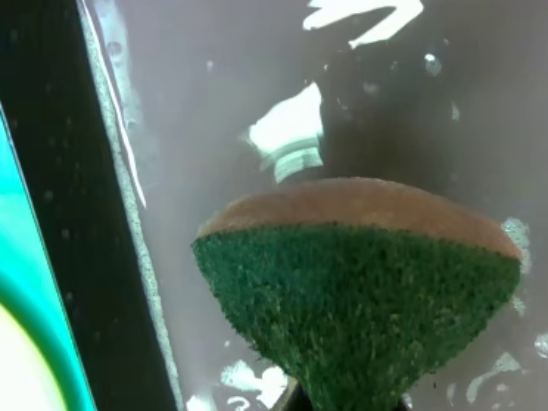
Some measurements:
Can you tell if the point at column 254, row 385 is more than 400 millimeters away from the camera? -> No
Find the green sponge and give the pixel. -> column 355, row 298
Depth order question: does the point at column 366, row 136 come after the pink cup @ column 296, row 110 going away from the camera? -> This photo doesn't show any pink cup.
